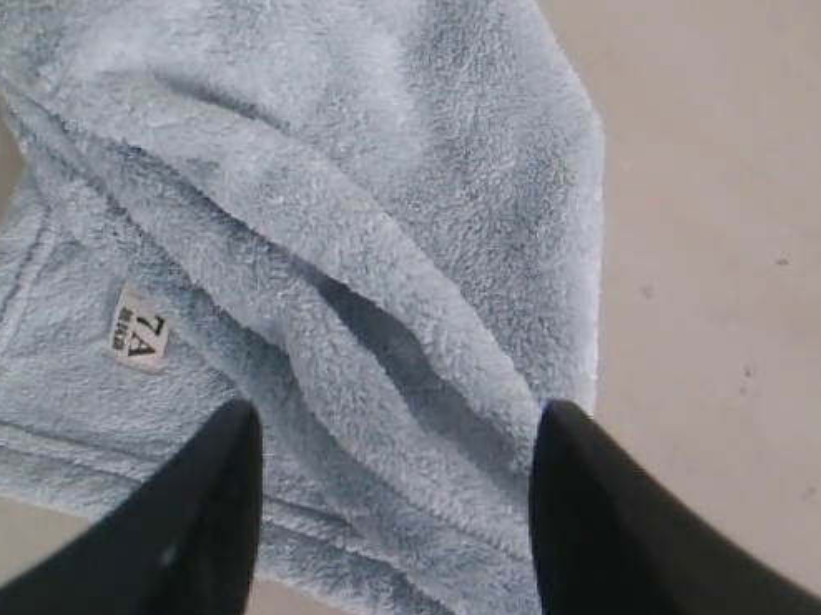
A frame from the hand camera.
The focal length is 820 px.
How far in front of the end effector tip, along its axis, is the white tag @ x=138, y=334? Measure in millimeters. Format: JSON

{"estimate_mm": 148}

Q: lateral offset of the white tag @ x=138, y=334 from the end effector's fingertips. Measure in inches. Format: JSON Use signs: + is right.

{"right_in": -3.4}

